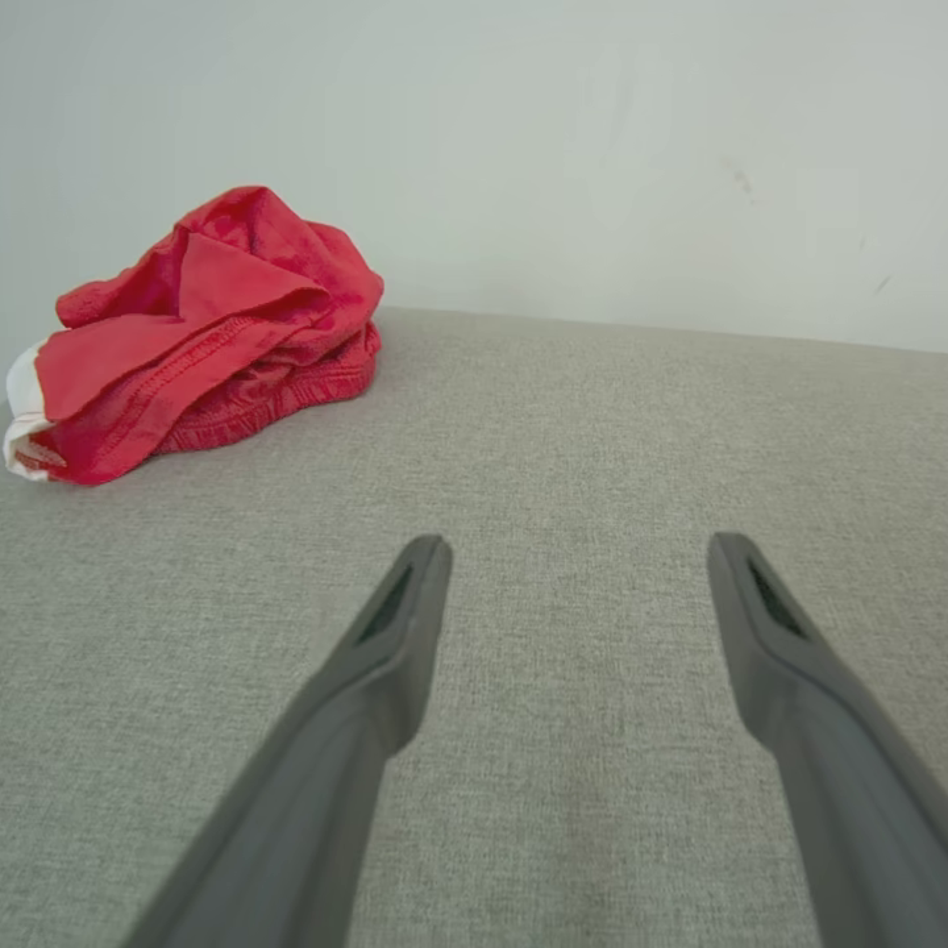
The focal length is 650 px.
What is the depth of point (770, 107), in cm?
53.6
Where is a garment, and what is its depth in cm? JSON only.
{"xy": [221, 337], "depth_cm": 27.0}
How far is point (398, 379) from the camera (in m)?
0.343
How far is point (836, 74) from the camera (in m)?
0.521
